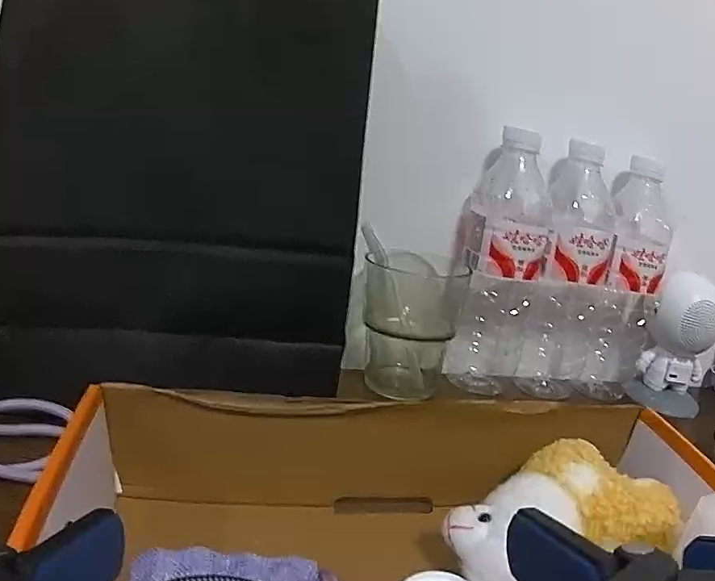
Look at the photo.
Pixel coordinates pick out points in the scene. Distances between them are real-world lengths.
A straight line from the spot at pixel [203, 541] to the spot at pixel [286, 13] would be 0.31 m long.
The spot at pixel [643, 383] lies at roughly 0.55 m from the camera.
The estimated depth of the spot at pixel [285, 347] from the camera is 0.40 m.
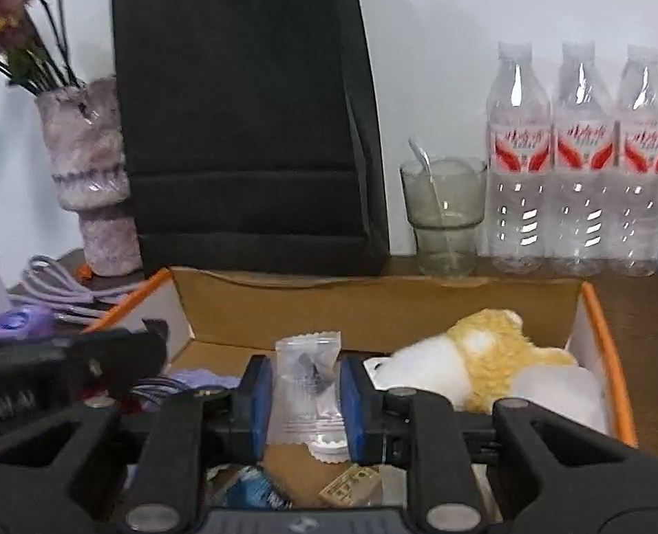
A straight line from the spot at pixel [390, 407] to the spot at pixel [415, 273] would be 0.43 m long.
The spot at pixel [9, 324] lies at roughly 0.35 m from the camera.
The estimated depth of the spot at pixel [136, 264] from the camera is 0.60 m.
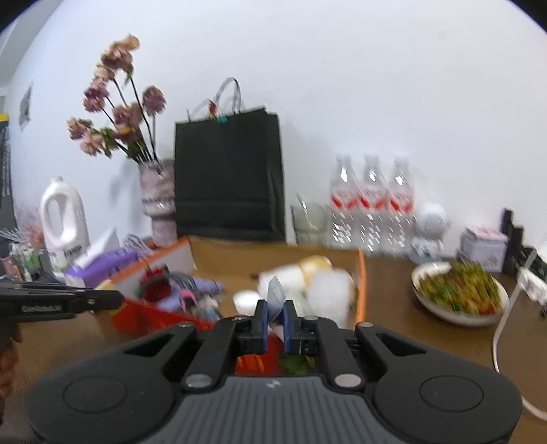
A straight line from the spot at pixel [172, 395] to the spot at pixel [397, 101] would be 0.62 m long.
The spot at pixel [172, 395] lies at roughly 0.05 m from the camera.
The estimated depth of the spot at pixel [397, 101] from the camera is 0.46 m.
